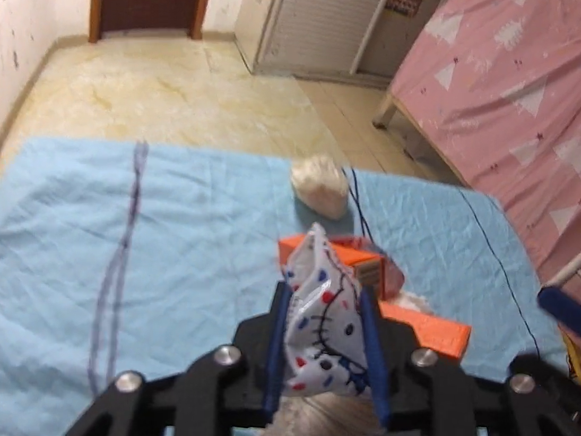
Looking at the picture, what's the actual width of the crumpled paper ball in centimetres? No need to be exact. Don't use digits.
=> Five centimetres
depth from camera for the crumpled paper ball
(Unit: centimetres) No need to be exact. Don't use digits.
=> Twenty-six centimetres
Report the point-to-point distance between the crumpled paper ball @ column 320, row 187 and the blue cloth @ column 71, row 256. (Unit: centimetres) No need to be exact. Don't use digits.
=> Twenty centimetres
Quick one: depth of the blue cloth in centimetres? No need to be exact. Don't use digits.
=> Eighteen centimetres
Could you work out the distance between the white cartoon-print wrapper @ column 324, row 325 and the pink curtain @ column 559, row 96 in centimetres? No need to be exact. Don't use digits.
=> One hundred fifty-six centimetres
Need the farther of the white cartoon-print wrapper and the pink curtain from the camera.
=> The pink curtain
